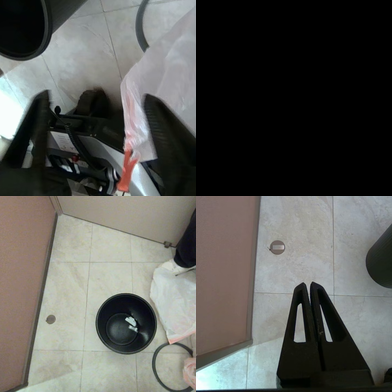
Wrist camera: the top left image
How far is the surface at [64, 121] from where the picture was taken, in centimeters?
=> 70.3 centimeters.
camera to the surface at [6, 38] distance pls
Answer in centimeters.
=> 55.2 centimeters.
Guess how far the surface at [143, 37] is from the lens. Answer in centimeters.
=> 66.4 centimeters.
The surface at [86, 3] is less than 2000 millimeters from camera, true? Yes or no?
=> Yes.
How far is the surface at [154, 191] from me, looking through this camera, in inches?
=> 26.9 inches.
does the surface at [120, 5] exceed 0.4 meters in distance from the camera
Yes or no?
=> Yes.
